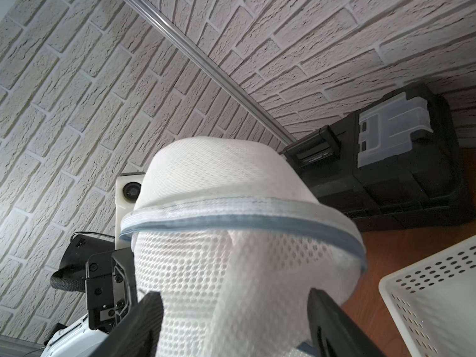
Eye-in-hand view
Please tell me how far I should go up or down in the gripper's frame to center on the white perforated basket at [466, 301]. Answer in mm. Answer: 201 millimetres down
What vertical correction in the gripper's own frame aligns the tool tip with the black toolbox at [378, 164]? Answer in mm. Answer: 43 millimetres down
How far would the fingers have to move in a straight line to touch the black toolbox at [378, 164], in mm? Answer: Around 355 millimetres
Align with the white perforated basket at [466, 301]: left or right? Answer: Right
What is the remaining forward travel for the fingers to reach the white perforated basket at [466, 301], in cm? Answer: Around 15.0 centimetres
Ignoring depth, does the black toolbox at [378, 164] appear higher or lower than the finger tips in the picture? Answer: Higher
